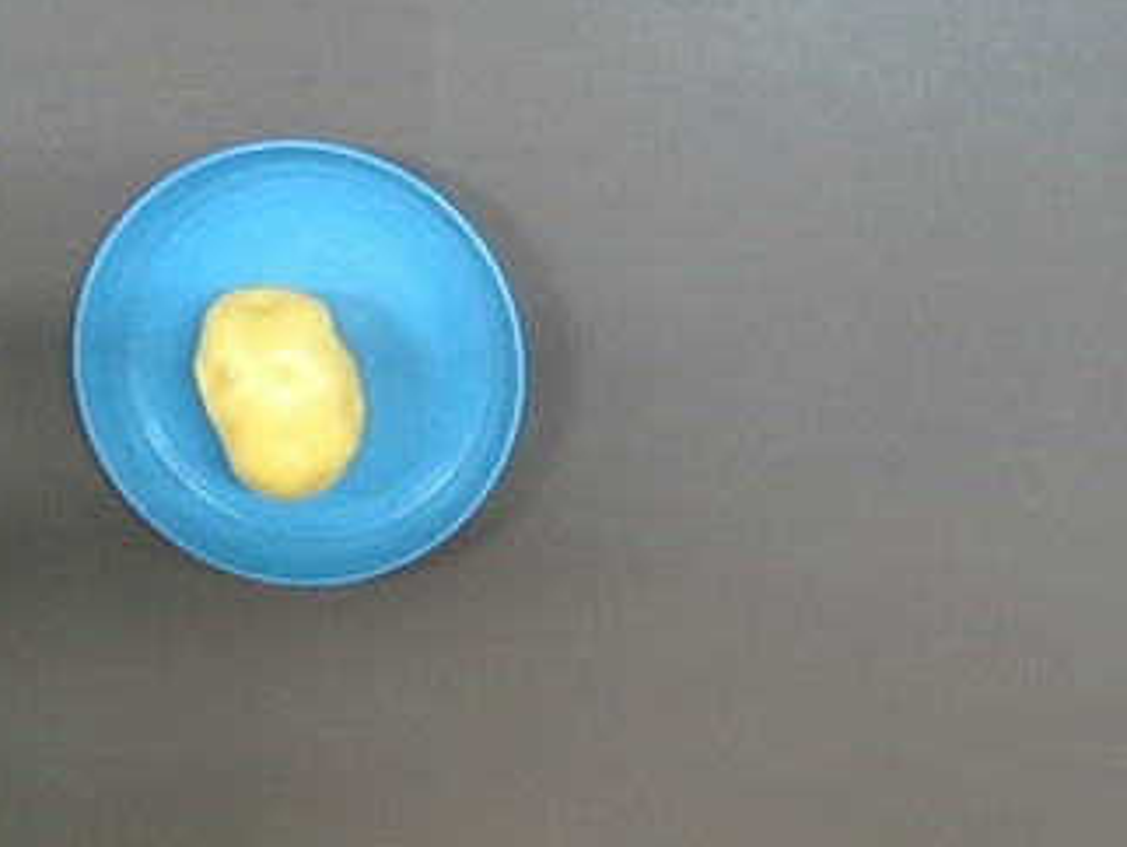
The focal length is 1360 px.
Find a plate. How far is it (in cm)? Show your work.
Location: (334, 222)
Opposite edges: (75, 362), (523, 362)
Apparent size = 523 - 75 = 448 px
True size ≈ 19.7 cm
Depth = focal length × true size / apparent size = 1360 × 19.7 / 448 = 59.8 cm
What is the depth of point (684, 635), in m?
0.64
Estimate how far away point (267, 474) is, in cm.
56.9
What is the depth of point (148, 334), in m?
0.60
